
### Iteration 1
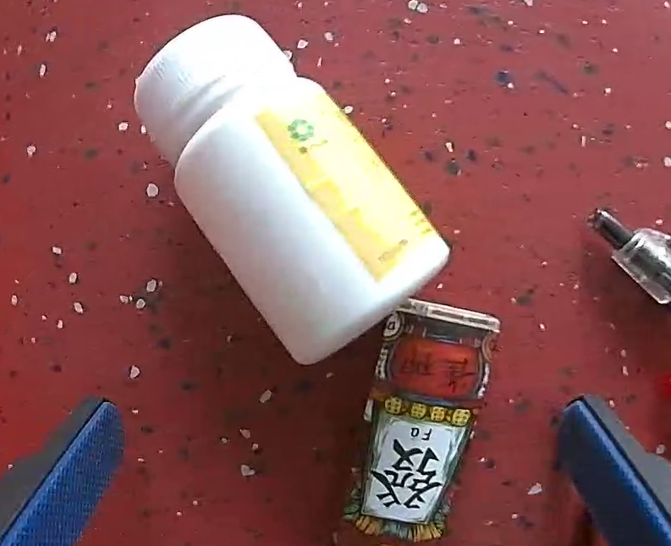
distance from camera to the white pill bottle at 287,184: 83 mm
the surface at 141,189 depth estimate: 119 mm
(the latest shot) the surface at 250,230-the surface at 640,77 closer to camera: The surface at 250,230

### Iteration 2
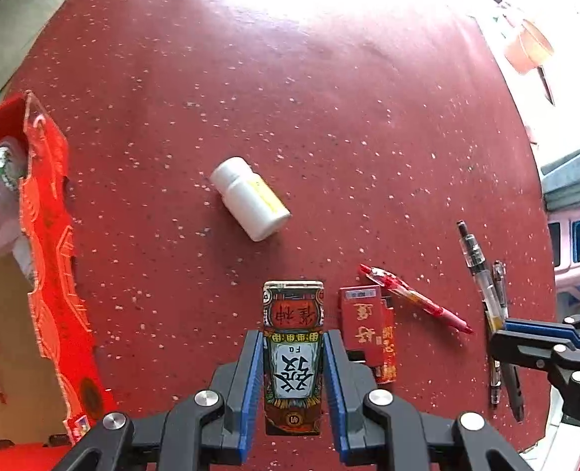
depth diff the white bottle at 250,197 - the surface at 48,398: 100 mm
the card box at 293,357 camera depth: 110 mm
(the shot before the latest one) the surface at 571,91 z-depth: 111 mm

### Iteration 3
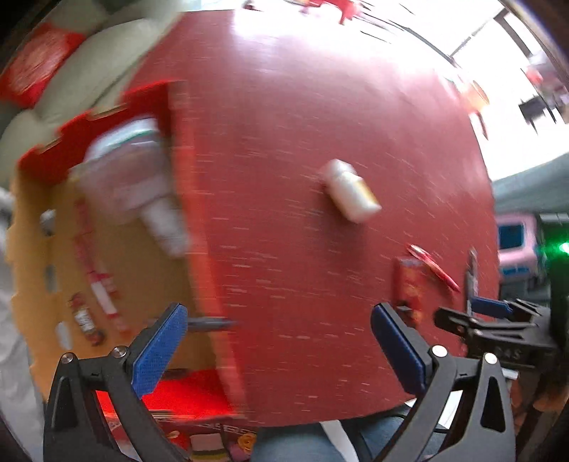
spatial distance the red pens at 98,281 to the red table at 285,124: 272 mm

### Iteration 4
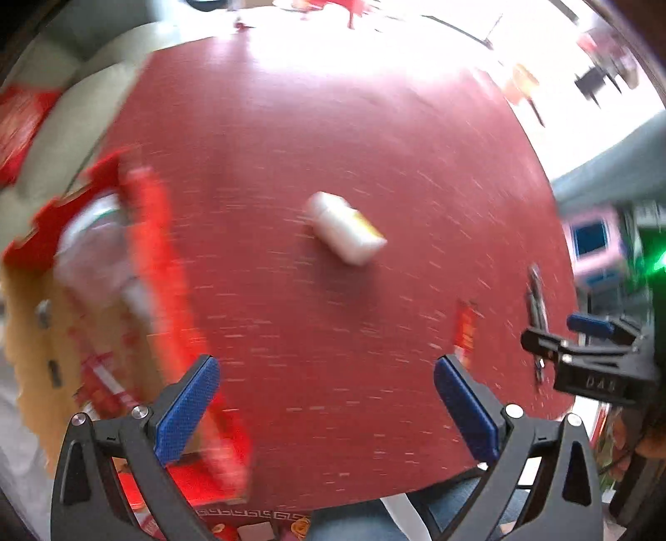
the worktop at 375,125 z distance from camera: 265 mm

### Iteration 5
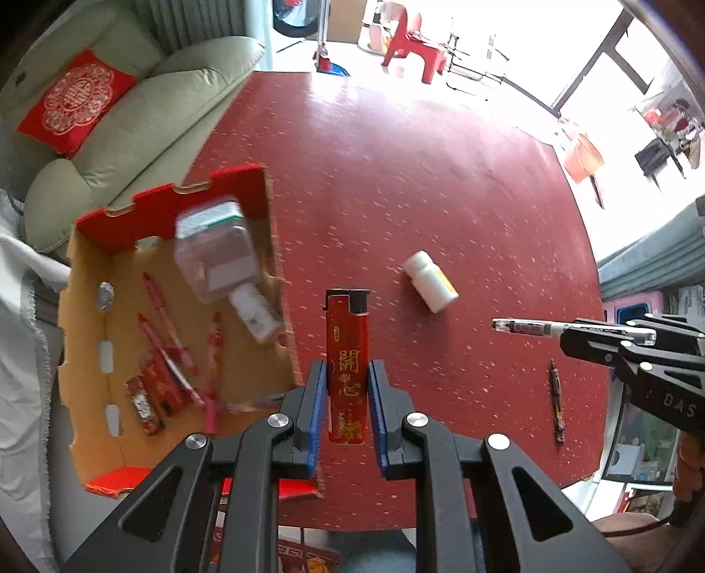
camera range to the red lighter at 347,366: 113 mm
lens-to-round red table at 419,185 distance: 347 mm
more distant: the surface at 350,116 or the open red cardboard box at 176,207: The surface at 350,116
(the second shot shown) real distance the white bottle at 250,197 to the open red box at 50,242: 152 mm
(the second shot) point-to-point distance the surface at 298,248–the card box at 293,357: 145 mm
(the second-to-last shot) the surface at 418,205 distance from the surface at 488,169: 152 mm
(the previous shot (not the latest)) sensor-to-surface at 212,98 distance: 245 mm
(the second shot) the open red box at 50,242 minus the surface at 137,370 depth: -35 mm
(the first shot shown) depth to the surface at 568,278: 111 mm
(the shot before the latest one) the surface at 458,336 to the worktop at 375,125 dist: 260 mm
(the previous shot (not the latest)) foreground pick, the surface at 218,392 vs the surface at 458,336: The surface at 218,392
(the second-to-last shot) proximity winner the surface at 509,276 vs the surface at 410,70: The surface at 509,276
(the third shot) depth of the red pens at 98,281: 169 mm
